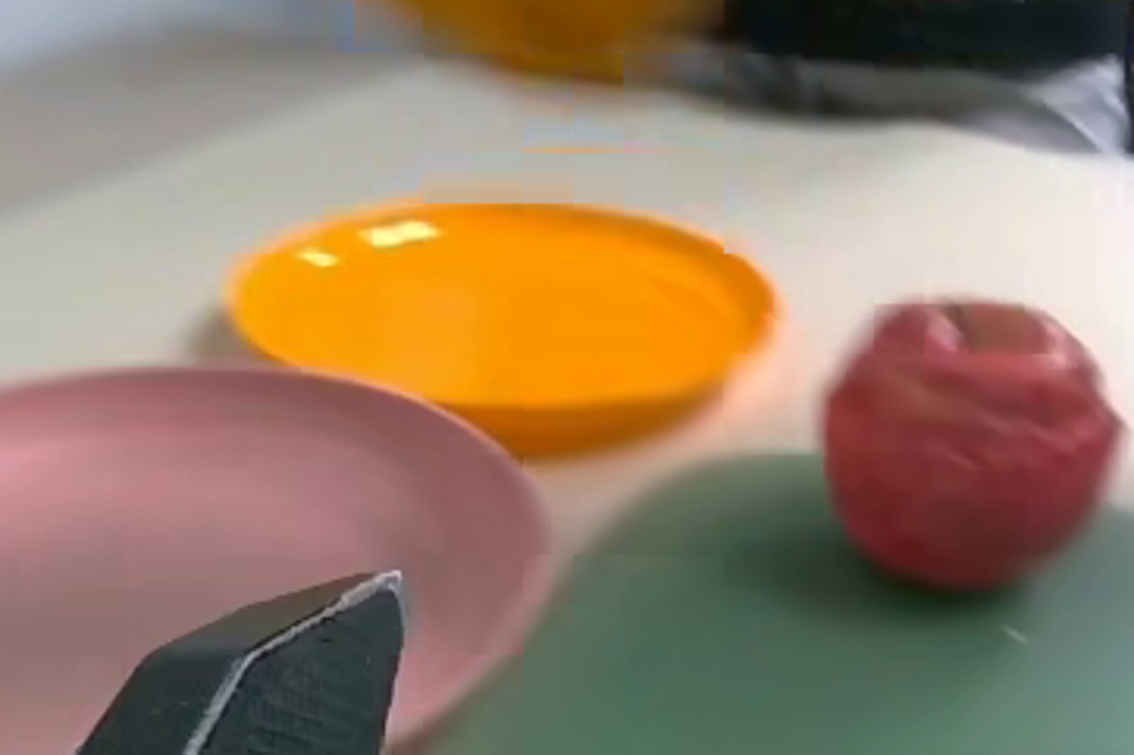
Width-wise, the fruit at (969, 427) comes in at 7.4cm.
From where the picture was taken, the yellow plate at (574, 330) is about 46.7cm away.
